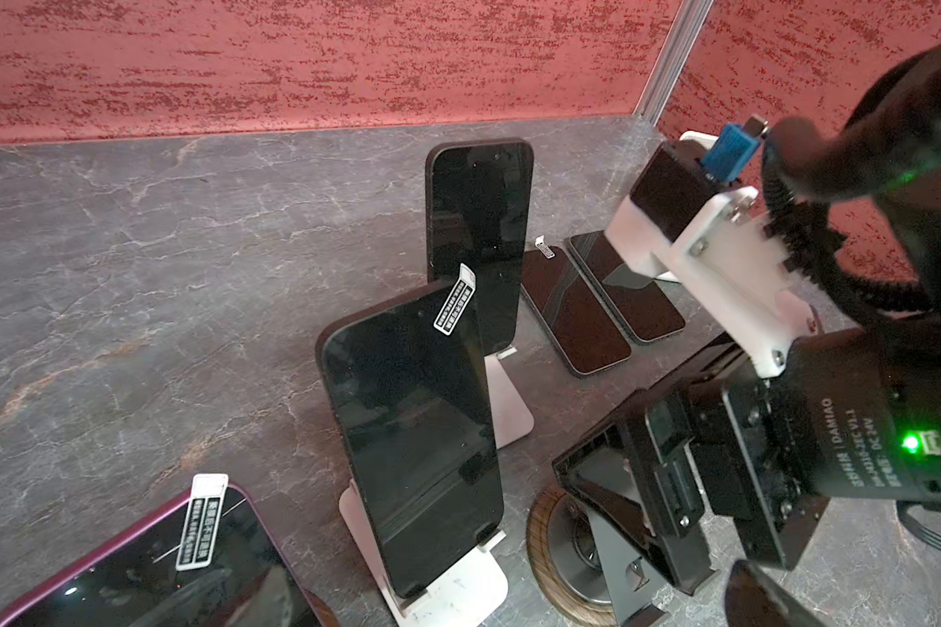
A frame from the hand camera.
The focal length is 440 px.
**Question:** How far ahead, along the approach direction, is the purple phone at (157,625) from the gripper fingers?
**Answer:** roughly 3.0 cm

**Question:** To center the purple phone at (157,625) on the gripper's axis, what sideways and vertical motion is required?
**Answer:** left 11.4 cm / down 5.7 cm

